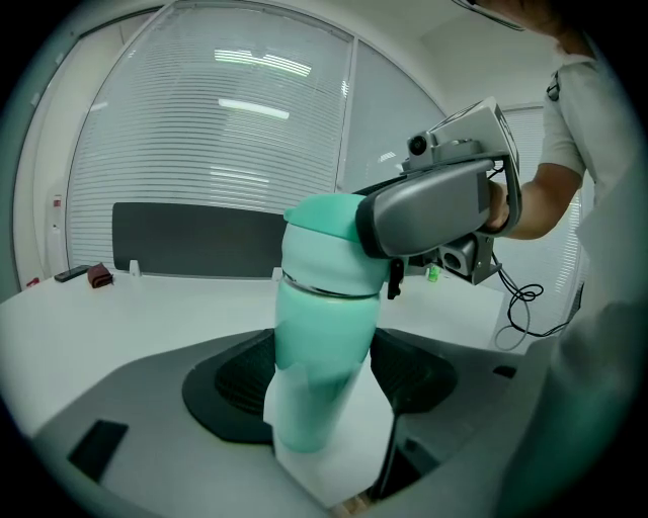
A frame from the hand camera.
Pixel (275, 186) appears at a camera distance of 0.538 m.
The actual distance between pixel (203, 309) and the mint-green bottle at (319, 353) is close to 0.417 m.
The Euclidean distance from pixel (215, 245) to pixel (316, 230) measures 0.551 m.
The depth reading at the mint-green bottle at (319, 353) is 0.054 m.
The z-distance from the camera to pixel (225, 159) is 0.437 m.
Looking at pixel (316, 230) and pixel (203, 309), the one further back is pixel (203, 309).
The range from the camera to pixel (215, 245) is 0.467 m.
